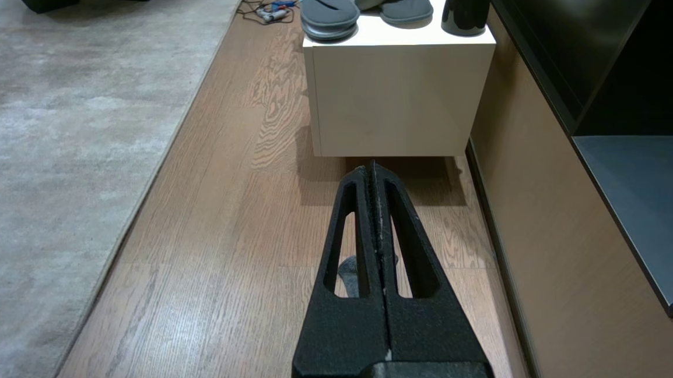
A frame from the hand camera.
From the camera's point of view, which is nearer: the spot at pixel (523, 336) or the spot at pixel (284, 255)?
spot at pixel (523, 336)

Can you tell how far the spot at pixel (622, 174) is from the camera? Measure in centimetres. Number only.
50.2

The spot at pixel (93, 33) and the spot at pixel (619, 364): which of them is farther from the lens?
spot at pixel (93, 33)

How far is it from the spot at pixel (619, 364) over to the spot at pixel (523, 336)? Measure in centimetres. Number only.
27.4

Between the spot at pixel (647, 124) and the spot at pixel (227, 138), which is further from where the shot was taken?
spot at pixel (227, 138)

